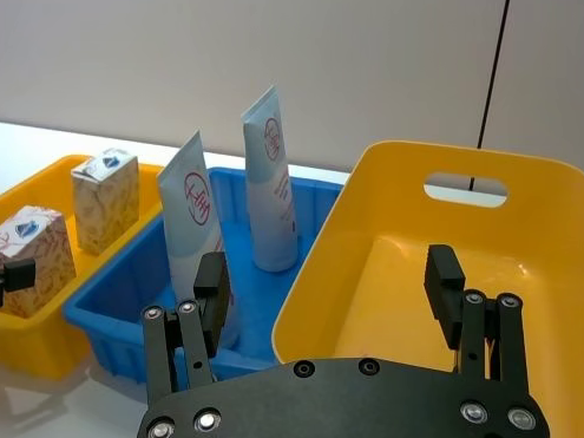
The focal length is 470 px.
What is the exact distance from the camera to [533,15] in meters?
0.480

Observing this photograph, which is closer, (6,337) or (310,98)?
(6,337)

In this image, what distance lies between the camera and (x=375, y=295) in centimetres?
42.2

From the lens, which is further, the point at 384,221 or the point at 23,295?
the point at 384,221

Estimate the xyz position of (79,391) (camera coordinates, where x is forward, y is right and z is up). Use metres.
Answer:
(0.366, -0.164, -0.134)

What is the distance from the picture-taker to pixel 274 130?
15.53 inches

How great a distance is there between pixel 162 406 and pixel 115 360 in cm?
26.5

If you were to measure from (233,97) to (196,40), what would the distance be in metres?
0.088

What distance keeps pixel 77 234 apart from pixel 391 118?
394 millimetres

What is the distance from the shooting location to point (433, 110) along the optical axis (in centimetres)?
57.0

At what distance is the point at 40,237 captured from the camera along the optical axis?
0.355 metres

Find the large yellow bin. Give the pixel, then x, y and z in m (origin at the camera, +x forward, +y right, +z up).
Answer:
[543,283], at (0.417, 0.231, -0.060)

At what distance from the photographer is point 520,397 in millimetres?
112

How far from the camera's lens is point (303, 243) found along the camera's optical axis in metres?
0.500

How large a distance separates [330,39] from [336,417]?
1.741ft

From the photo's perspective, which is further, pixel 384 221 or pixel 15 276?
pixel 384 221

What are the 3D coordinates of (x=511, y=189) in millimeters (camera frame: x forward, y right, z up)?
(410, 198, 27)

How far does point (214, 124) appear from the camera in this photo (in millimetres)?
687
